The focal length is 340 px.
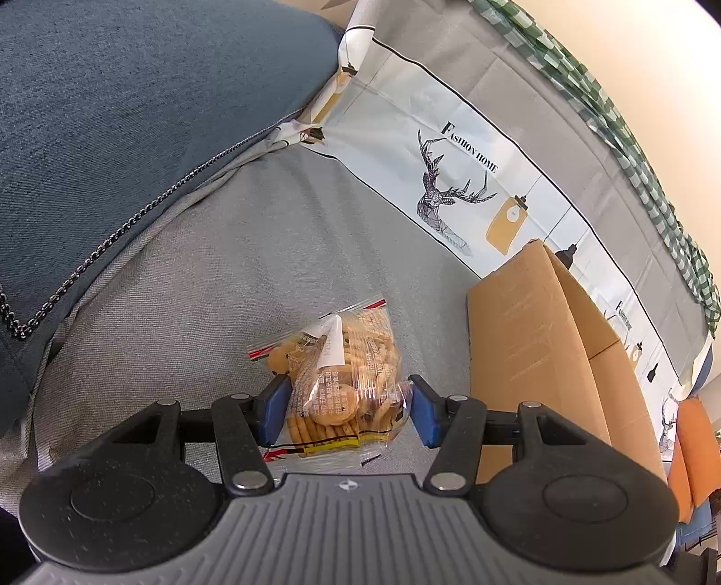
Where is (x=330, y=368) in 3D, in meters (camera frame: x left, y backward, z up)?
(0.012, -0.133, -0.030)

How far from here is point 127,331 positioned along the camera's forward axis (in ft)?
0.497

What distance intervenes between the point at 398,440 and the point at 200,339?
0.154m

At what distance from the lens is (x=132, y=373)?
143 mm

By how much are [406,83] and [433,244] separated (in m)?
0.301

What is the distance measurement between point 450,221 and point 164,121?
0.514 m

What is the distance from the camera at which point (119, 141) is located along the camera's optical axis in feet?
0.351

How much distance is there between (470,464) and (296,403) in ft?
0.251

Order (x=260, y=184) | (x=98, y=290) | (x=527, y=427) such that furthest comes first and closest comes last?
(x=260, y=184) > (x=98, y=290) > (x=527, y=427)

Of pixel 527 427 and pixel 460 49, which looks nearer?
pixel 527 427

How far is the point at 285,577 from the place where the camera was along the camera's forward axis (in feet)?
0.116

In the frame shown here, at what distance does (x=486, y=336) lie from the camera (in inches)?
14.18

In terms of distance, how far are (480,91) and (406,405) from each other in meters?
0.603

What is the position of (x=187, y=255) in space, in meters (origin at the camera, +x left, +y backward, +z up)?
(0.119, -0.210, 0.026)

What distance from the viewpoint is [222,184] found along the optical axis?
0.279 meters

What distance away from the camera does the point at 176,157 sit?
0.174 m

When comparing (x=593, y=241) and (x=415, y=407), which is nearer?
(x=415, y=407)

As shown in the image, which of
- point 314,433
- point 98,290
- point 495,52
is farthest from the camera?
point 495,52

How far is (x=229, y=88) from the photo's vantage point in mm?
183

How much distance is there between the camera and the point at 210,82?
157mm

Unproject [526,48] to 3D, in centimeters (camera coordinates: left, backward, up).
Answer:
(-31.1, -44.8, 45.6)

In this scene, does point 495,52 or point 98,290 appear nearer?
point 98,290

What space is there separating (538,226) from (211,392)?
26.10 inches
